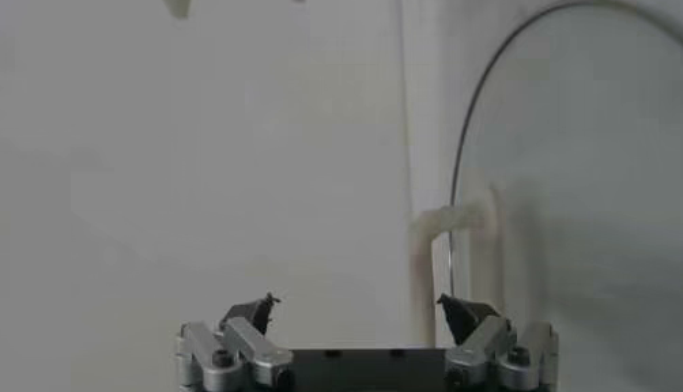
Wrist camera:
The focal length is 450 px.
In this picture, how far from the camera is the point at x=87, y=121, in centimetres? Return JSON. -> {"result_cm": 51.5}
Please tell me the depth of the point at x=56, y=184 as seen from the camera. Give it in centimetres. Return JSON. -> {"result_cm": 49.8}
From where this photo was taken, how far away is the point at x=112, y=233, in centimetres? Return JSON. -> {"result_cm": 50.2}
